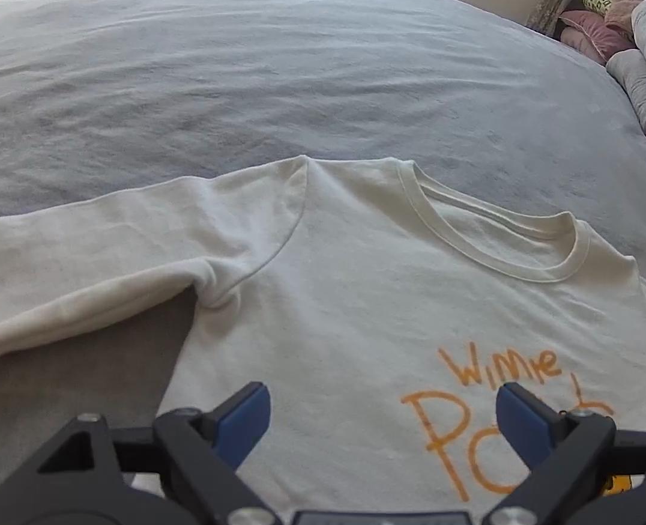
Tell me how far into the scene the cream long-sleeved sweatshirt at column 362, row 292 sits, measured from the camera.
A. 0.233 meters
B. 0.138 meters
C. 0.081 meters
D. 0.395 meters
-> A
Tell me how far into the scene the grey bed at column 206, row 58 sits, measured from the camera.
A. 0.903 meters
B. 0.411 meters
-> B
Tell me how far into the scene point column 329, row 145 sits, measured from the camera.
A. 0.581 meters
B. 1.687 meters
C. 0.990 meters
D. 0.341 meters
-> D
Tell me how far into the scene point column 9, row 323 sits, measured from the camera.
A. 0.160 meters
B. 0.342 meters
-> A
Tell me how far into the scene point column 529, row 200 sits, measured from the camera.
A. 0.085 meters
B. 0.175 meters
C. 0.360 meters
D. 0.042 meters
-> C
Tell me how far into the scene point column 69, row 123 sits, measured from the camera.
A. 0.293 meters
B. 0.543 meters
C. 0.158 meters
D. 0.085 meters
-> A
